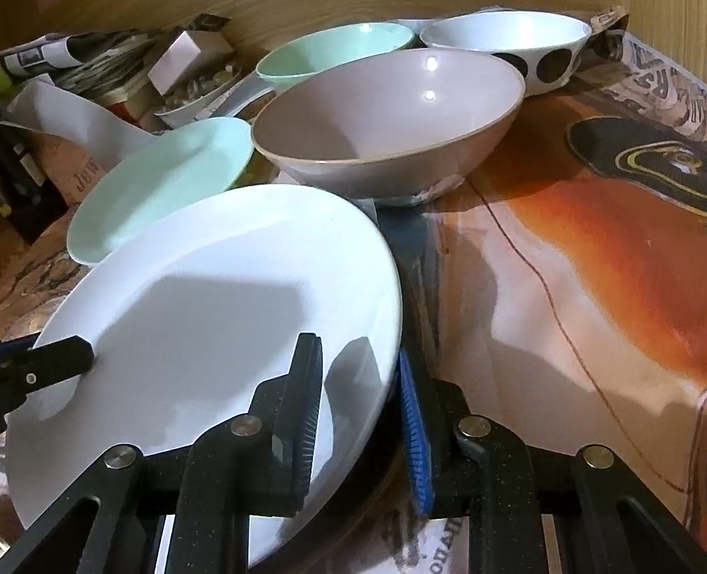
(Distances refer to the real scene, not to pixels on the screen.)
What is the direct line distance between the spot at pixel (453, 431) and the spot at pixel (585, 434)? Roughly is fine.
7 centimetres
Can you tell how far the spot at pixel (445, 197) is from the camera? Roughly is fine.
22 centimetres
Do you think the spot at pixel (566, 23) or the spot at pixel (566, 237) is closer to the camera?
the spot at pixel (566, 237)
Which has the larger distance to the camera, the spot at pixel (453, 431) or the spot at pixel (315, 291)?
the spot at pixel (315, 291)
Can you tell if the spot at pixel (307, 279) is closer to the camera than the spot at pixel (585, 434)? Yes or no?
no
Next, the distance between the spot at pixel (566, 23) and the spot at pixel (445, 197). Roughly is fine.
23 centimetres
